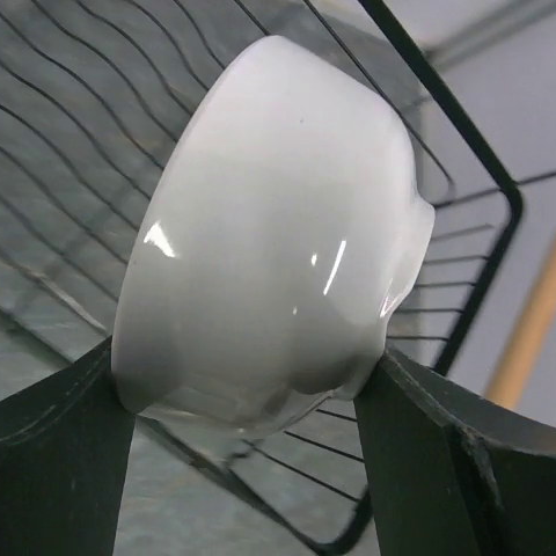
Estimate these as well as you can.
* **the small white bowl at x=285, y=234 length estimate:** 3.5 inches
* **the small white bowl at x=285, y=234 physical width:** 2.3 inches
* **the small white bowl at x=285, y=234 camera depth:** 4.1 inches
